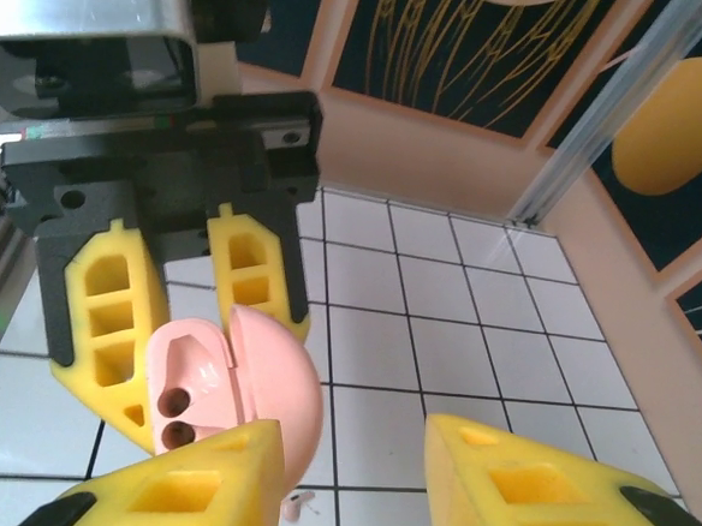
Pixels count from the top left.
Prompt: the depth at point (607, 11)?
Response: about 60.3 cm

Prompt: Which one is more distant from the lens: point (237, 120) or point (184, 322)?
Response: point (237, 120)

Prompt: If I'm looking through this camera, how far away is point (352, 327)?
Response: about 53.5 cm

